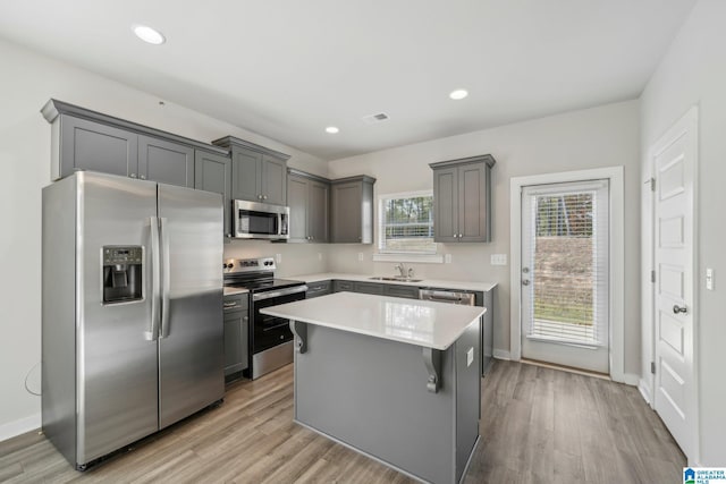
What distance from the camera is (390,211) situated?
191 inches

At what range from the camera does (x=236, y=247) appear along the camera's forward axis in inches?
149

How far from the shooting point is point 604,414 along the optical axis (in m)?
2.56

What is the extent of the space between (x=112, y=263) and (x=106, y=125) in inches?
47.4

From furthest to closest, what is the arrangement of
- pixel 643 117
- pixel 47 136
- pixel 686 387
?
pixel 643 117
pixel 47 136
pixel 686 387

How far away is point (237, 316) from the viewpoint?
124 inches

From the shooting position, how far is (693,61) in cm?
192

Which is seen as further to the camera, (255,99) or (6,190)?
(255,99)

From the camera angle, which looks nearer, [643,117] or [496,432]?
[496,432]

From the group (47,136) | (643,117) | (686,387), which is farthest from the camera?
(643,117)

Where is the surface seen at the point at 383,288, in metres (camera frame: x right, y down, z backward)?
(0.28, 0.61, -4.07)

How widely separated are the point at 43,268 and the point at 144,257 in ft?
2.92

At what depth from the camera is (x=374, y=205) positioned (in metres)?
4.95

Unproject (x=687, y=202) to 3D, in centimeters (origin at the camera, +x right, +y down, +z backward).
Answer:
(207, -25, -198)

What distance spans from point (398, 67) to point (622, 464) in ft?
10.6

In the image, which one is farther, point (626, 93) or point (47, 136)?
point (626, 93)

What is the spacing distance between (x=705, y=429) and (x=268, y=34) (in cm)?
365

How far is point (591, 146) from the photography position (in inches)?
132

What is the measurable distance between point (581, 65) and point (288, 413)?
12.4ft

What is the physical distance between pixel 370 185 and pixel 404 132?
1076 mm

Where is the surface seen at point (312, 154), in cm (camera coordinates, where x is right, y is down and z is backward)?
(-84, -145, -513)

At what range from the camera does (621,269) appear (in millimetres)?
3182

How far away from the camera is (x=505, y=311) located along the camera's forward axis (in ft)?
12.5
